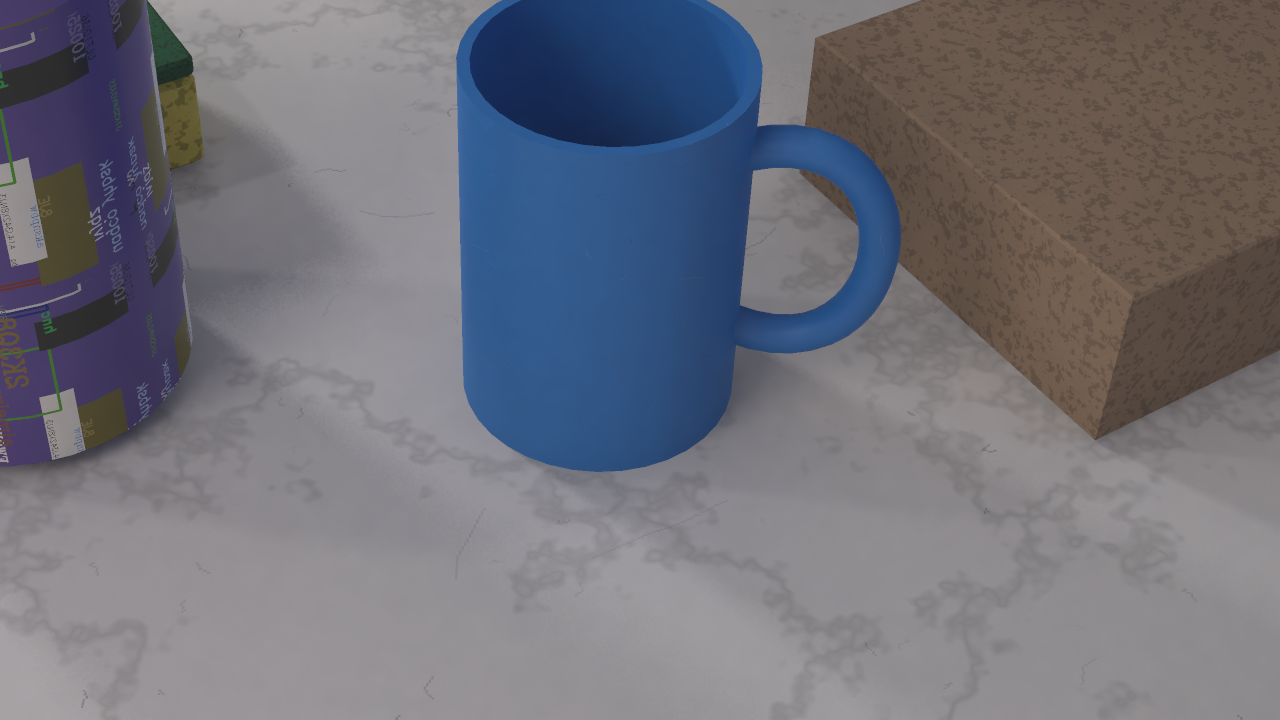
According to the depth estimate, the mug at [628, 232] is 47 cm from the camera.
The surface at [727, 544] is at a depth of 50 cm.
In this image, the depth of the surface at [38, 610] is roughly 48 cm.
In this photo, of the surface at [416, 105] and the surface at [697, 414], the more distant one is the surface at [416, 105].
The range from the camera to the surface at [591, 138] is 53 cm.
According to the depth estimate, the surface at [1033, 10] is 59 cm from the camera.
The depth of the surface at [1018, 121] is 55 cm.
